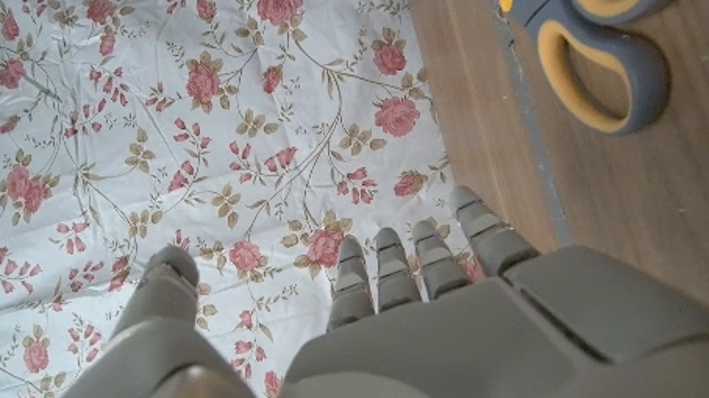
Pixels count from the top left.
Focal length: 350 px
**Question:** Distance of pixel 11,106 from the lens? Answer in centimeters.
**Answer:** It's 64.5 cm away.

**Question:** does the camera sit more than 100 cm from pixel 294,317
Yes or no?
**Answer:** No

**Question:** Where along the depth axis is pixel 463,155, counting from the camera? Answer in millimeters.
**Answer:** Roughly 436 mm from the viewpoint.

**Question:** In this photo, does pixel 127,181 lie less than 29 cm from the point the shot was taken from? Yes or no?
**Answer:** No

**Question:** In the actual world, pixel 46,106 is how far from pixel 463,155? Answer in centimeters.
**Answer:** About 73.5 cm, straight-line.

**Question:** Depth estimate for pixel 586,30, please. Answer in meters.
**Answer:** 0.157 m, roughly.

